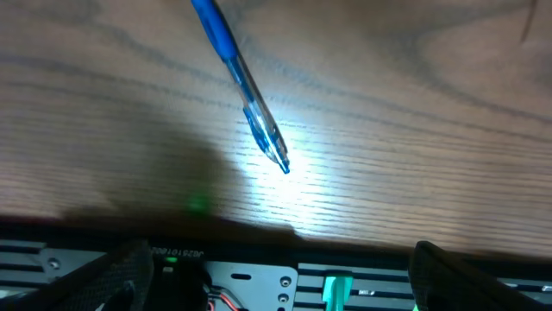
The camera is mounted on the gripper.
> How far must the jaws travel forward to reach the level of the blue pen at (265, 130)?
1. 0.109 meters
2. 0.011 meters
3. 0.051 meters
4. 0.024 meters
1
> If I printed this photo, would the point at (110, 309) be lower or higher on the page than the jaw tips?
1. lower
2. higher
1
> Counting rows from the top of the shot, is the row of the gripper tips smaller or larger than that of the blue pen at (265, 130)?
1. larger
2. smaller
1
